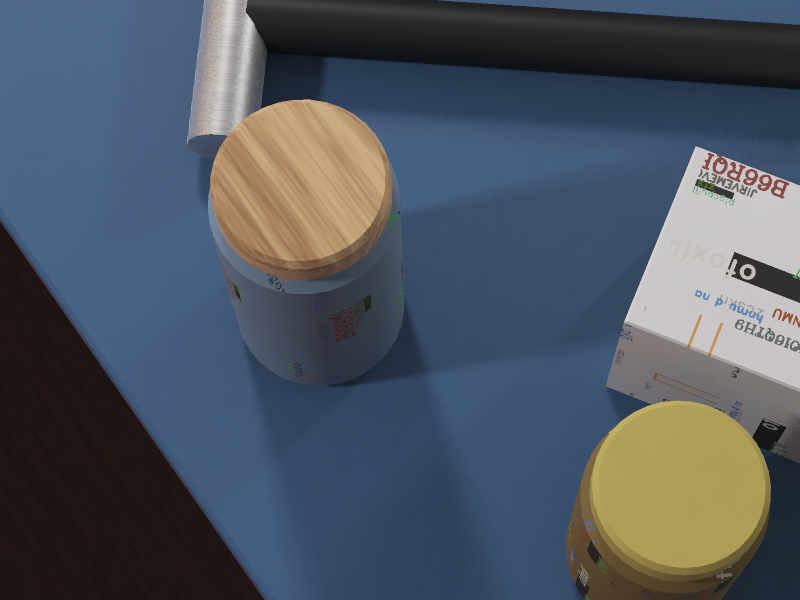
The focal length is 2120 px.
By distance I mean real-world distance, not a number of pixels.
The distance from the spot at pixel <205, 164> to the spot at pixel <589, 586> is 8.9 inches.
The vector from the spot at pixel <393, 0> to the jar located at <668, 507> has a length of 9.9 inches.
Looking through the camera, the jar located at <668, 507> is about 26.6 inches away.
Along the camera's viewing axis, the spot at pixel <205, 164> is 32.7 inches out.
